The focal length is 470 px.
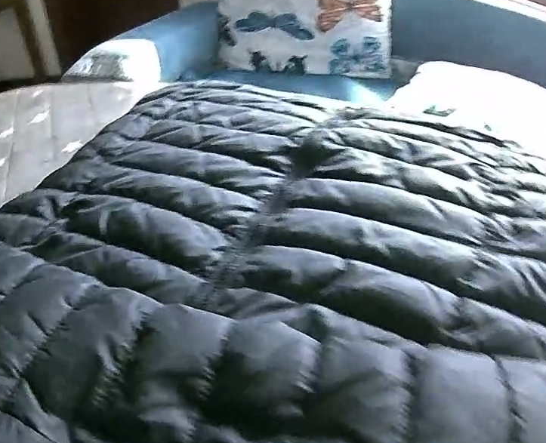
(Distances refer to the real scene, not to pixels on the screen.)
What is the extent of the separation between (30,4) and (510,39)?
2267 millimetres

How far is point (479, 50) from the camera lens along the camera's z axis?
1.351 meters

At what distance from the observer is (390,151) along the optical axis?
374mm

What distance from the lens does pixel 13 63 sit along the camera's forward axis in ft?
7.889

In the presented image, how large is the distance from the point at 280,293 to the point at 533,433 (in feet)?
0.489

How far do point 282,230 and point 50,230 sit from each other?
0.509ft

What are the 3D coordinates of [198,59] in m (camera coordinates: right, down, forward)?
(-0.235, -0.570, 1.517)

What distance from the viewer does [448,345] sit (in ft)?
0.721

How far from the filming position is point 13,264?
0.229 m

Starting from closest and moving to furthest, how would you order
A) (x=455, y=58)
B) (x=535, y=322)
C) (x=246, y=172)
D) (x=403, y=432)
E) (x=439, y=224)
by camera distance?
(x=403, y=432) < (x=535, y=322) < (x=439, y=224) < (x=246, y=172) < (x=455, y=58)

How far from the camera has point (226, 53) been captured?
5.145 ft

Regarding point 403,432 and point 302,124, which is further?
point 302,124

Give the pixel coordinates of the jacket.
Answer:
(268, 321)

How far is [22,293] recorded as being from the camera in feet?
0.691

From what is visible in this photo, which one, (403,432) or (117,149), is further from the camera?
(117,149)

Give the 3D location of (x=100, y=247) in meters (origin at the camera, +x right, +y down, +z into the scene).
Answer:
(-0.106, 0.013, 0.274)

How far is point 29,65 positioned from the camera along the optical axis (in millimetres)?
2383

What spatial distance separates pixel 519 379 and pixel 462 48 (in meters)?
1.458
